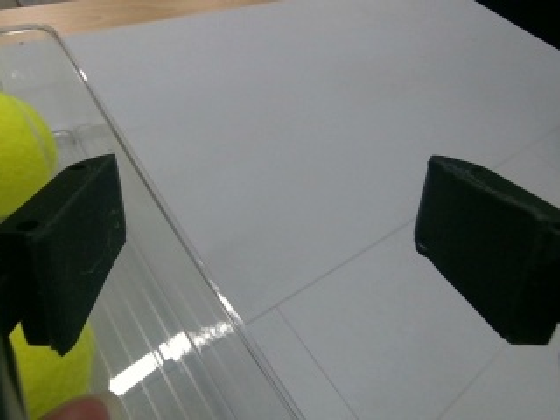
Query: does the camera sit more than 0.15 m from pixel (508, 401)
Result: Yes.
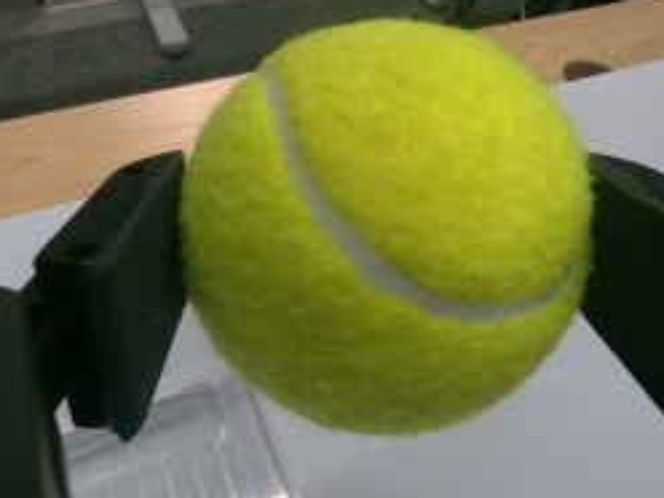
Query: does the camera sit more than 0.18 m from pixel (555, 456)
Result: Yes.
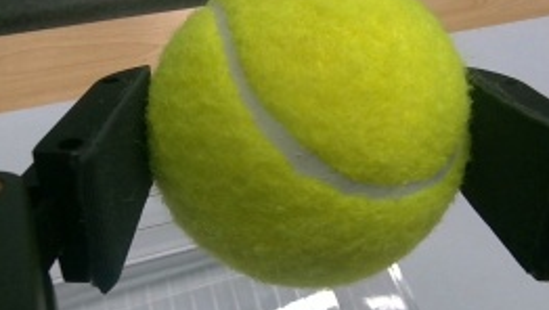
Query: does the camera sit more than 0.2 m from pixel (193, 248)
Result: Yes.
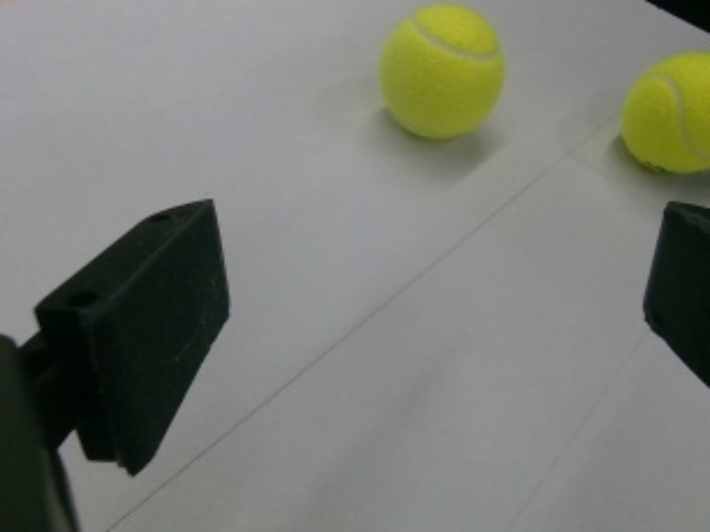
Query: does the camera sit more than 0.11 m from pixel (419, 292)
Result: Yes.
